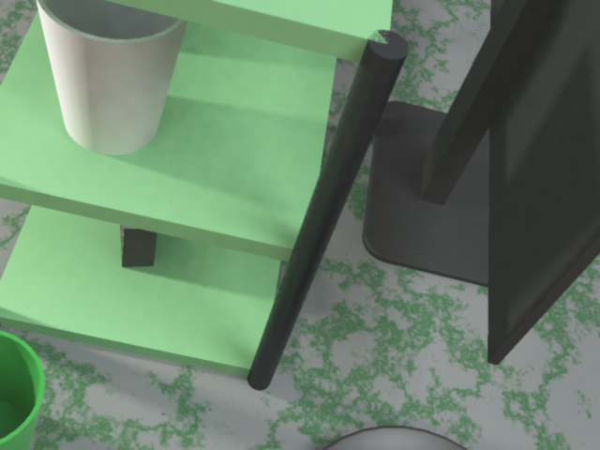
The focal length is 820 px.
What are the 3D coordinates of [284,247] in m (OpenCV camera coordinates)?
(-0.010, 0.015, 0.540)

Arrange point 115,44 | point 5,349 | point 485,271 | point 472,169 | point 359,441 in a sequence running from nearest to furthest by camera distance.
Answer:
1. point 115,44
2. point 5,349
3. point 359,441
4. point 485,271
5. point 472,169

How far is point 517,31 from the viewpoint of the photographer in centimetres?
65.9

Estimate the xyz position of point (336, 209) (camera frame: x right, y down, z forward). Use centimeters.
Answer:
(2.2, -0.9, 48.6)

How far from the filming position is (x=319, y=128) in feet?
1.99

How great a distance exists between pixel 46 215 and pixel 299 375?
268mm

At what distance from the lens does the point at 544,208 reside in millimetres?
567

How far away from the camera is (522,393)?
29.39 inches

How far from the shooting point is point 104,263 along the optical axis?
28.23 inches

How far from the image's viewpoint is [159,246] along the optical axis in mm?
739

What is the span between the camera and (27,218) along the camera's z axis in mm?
727

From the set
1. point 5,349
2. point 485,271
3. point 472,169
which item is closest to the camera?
point 5,349

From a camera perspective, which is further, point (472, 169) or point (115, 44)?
point (472, 169)

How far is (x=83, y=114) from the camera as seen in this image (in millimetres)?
519

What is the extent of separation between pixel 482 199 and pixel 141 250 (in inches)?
14.53

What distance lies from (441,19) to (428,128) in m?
0.21

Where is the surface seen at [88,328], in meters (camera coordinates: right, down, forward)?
(-0.176, 0.086, 0.679)

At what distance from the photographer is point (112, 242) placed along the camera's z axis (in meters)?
0.73

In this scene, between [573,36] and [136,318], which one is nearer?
[573,36]

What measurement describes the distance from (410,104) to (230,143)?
39.0 cm

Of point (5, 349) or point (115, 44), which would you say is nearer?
point (115, 44)

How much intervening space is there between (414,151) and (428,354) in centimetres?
23.8

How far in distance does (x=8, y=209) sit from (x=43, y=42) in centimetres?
20.5
